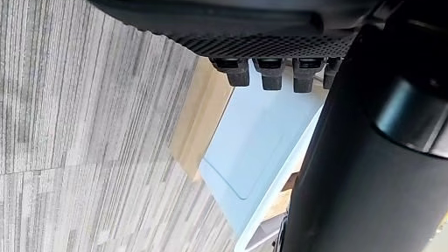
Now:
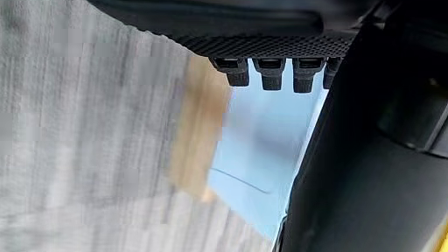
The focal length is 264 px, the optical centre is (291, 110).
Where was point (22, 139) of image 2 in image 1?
[46, 116]
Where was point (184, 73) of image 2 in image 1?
[193, 64]
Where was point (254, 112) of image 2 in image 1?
[243, 127]
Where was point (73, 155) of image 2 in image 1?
[88, 128]
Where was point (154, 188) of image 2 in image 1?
[156, 155]
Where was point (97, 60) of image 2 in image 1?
[113, 54]
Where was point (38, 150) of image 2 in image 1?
[59, 124]
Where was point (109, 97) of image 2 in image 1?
[122, 84]
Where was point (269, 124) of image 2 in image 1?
[253, 144]
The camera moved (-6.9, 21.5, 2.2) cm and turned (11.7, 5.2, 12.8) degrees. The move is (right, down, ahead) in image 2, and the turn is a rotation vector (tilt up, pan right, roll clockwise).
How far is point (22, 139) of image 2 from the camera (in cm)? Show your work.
In image 1: (46, 116)
Lens distortion: small
Corrected for the turn = (46, 116) rotated by (-11.7, -5.2, -12.8) degrees = (-2, 240)
Shift in y = 240 - 139 = 101 px
Pixels from centre = 240 - 110 = 130 px
Depth = (focal length * move down - pixels from centre * move ahead) / shift = (264 * 21.5 - 130 * 2.2) / 101 = (5676 - 286) / 101 = 5390 / 101 = 53.4 cm
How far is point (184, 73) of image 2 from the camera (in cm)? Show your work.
In image 1: (193, 64)
Lens distortion: small
Corrected for the turn = (193, 64) rotated by (-11.7, -5.2, -12.8) degrees = (163, 143)
Shift in y = 143 - 73 = 70 px
Pixels from centre = 143 - 110 = 33 px
Depth = (focal length * move down - pixels from centre * move ahead) / shift = (264 * 21.5 - 33 * 2.2) / 70 = (5676 - 72.6) / 70 = 5603.4 / 70 = 80.0 cm
